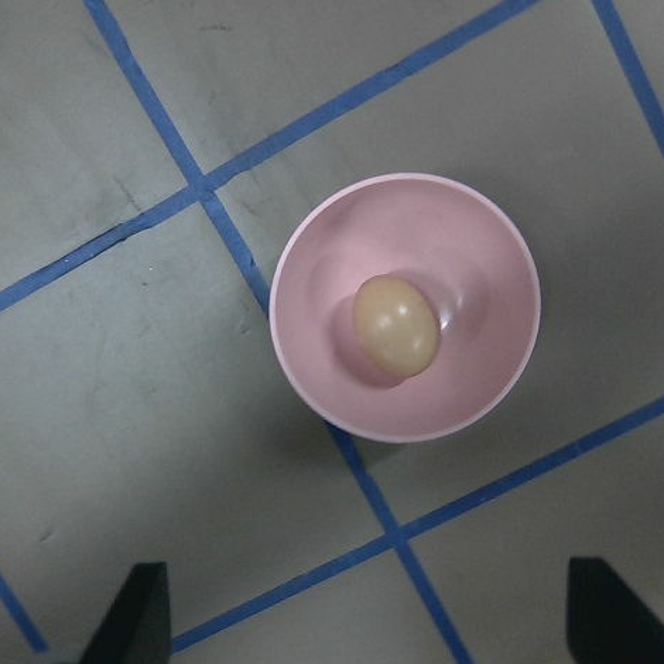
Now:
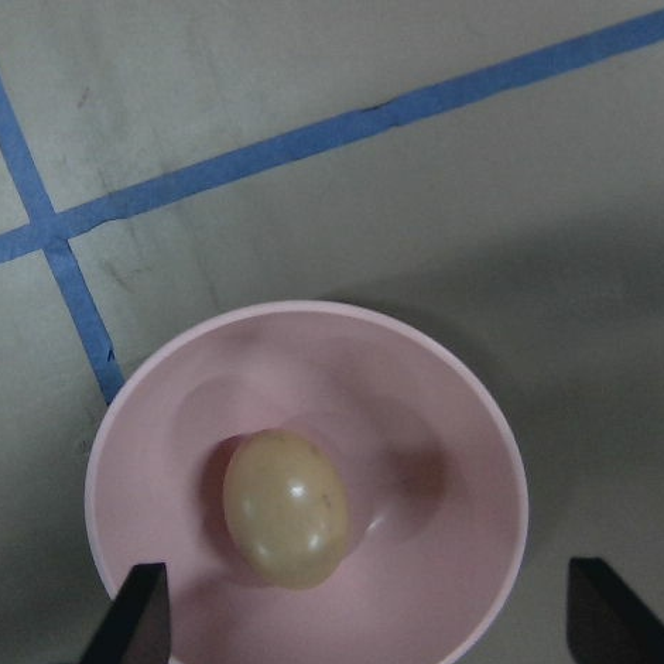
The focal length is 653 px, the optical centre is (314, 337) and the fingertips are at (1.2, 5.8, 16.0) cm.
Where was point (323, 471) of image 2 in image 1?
[417, 297]
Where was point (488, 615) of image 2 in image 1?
[520, 366]
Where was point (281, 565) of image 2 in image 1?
[401, 361]
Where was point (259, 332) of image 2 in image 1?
[351, 212]
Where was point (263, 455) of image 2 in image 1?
[379, 287]
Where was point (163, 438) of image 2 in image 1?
[303, 302]
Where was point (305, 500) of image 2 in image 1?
[409, 317]
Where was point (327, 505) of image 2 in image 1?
[422, 319]
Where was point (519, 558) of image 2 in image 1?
[536, 328]
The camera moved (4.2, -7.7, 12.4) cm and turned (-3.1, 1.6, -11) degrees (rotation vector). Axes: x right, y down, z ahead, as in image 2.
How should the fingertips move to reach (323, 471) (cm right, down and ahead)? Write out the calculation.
In image 1: (417, 297)
Lens distortion: small
Corrected for the turn = (417, 297) rotated by (3.1, -1.6, 11) degrees = (408, 281)
Disparity in y = 281 − 471 = -190 px
Pixels from centre = 281 − 337 = -56 px
Depth = (focal length × move down − pixels from centre × move ahead) ÷ disparity = (653 × (-7.7) − (-56) × 12.4) ÷ (-190) = (-5028.1 − (-694.4)) ÷ (-190) = -4333.7 ÷ (-190) = 22.8 cm
Right of the camera = (x − centre x) × depth ÷ focal length = (323 − 314) × 22.8 ÷ 653 = 0.3 cm
Down from the camera = (y − centre y) × depth ÷ focal length = (471 − 337) × 22.8 ÷ 653 = 4.7 cm
Offset = (right, down, depth) − fingertips = (0.3, 4.7, 22.8) − (1.2, 5.8, 16.0) = (-0.9, -1.1, 6.8) cm
Between the fingers? no
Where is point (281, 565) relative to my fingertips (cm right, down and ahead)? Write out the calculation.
In image 1: (401, 361)
Lens distortion: small
Corrected for the turn = (401, 361) rotated by (3.1, -1.6, 11) degrees = (380, 340)
Disparity in y = 340 − 565 = -225 px
Pixels from centre = 340 − 337 = 3 px
Depth = (focal length × move down − pixels from centre × move ahead) ÷ disparity = (653 × (-7.7) − 3 × 12.4) ÷ (-225) = (-5028.1 − 37.2) ÷ (-225) = -5065.3 ÷ (-225) = 22.5 cm
Right of the camera = (x − centre x) × depth ÷ focal length = (281 − 314) × 22.5 ÷ 653 = -1.1 cm
Down from the camera = (y − centre y) × depth ÷ focal length = (565 − 337) × 22.5 ÷ 653 = 7.9 cm
Offset = (right, down, depth) − fingertips = (-1.1, 7.9, 22.5) − (1.2, 5.8, 16.0) = (-2.3, 2.1, 6.5) cm
Between the fingers? no
